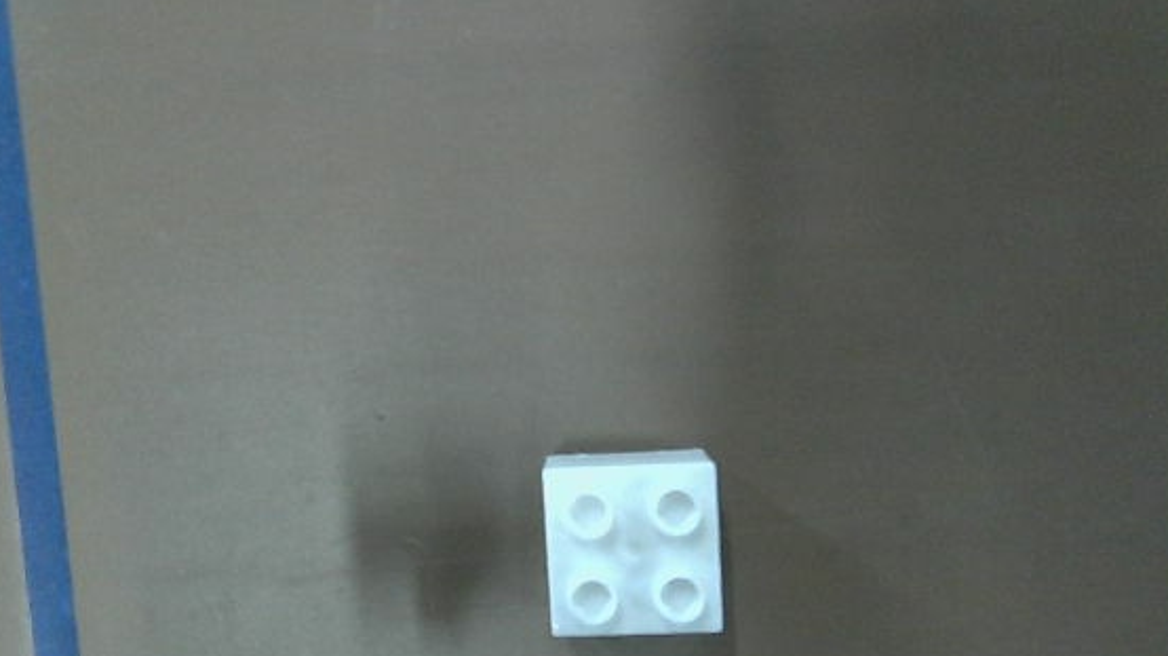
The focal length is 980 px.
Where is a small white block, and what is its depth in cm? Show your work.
Location: (631, 517)
Opposite edges: (546, 548), (718, 539)
Apparent size = sqrt((718 - 546)^2 + (548 - 539)^2) = 172 px
Actual size ≈ 3.1 cm
Depth = focal length * actual size / apparent size = 980 * 3.1 / 172 = 17.7 cm
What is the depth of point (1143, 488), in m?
0.191
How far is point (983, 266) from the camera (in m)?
0.189
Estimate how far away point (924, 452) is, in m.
0.193
